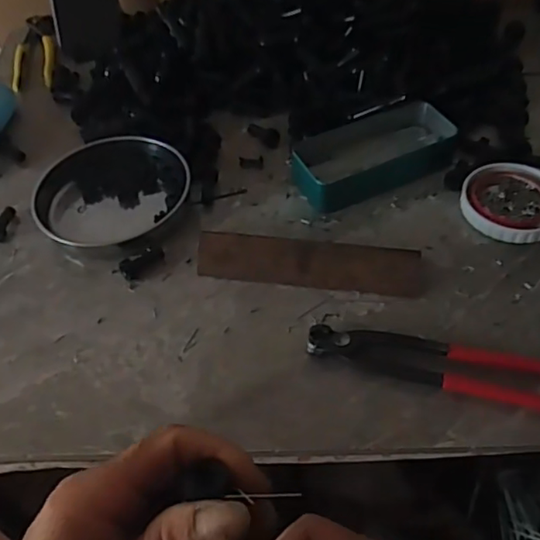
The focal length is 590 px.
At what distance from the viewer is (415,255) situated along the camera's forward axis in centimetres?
48.0

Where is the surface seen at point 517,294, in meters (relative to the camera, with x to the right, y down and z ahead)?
(0.201, 0.020, 0.478)

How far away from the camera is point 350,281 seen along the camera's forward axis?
485mm

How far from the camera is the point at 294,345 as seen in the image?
0.45 m

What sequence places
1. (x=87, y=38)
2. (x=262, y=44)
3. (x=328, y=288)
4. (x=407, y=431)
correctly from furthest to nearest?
(x=87, y=38) > (x=262, y=44) > (x=328, y=288) > (x=407, y=431)

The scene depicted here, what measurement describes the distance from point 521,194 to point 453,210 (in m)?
0.06

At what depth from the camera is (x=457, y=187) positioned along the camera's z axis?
22.12 inches

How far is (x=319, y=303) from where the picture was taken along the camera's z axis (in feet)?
1.58

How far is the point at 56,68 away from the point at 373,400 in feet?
1.89

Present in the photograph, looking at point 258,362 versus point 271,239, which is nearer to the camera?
point 258,362

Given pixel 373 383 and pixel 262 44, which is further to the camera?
pixel 262 44

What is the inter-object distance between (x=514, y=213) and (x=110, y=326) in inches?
14.25

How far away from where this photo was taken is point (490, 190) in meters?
0.55

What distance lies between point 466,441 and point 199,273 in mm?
249

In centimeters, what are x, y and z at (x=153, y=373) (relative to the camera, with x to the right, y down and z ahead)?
(-8.8, 7.8, 44.6)

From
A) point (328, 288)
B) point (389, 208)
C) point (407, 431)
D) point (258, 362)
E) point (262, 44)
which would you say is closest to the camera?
point (407, 431)

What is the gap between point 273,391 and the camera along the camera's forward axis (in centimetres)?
42.7

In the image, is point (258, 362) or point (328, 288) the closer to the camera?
point (258, 362)

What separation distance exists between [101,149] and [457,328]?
372 millimetres

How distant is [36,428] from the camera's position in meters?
0.42

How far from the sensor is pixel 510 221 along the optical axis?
52.1 cm

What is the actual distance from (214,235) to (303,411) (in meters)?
0.17

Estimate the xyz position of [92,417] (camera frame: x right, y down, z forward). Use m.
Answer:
(-0.128, 0.106, 0.426)
